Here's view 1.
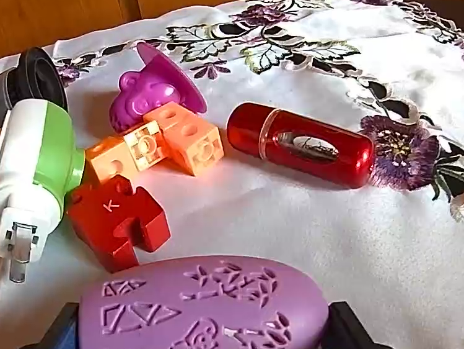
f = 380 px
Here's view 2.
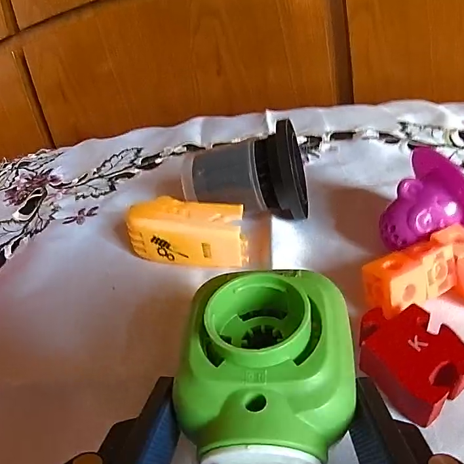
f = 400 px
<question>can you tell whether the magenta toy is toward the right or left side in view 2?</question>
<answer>Right.</answer>
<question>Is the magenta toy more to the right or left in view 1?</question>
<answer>Left.</answer>
